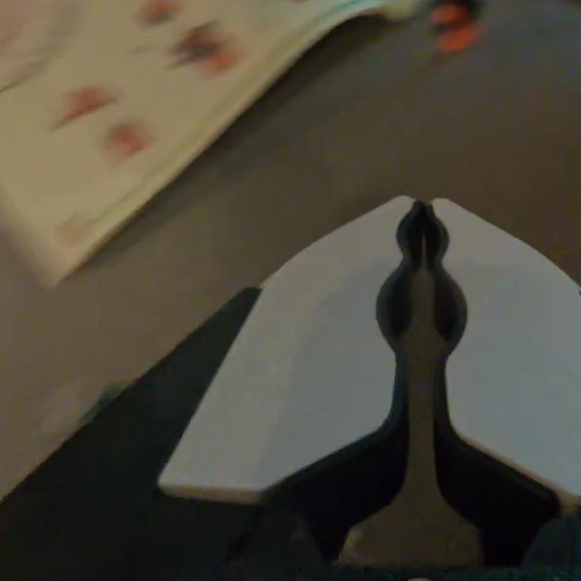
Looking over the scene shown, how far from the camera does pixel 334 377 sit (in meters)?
0.080

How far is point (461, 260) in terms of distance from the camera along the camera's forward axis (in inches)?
3.86

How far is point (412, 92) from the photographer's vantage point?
23.8cm

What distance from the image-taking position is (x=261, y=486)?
0.225ft

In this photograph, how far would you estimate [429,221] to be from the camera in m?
0.112

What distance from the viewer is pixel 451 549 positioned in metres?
0.169

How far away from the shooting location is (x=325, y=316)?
91 mm
